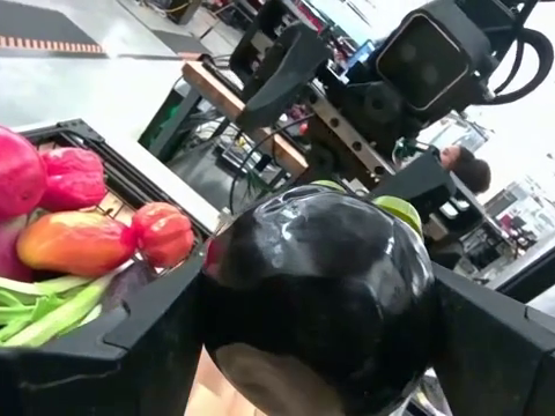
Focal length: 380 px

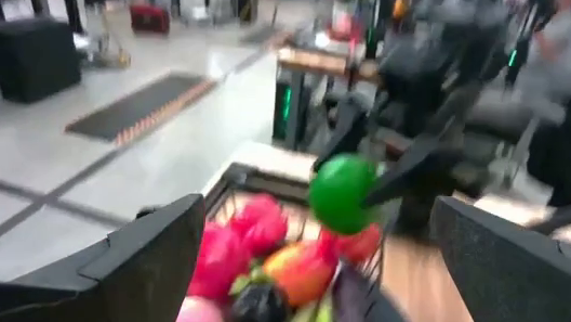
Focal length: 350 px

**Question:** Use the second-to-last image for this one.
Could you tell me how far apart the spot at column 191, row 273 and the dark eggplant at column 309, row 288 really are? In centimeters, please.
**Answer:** 3.0

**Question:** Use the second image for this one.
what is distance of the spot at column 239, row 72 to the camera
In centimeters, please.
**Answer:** 387.5

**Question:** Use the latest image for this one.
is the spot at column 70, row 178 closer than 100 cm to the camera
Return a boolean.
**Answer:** false

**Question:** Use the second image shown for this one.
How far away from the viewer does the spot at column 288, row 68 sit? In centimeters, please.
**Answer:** 159.2

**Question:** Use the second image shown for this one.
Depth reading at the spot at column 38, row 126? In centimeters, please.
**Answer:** 258.8

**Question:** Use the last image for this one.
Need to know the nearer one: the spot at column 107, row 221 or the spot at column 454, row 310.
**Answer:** spot at column 454, row 310

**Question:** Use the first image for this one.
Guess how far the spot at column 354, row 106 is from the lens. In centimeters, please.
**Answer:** 23.2

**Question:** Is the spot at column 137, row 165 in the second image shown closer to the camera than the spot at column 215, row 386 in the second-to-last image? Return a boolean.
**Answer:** false

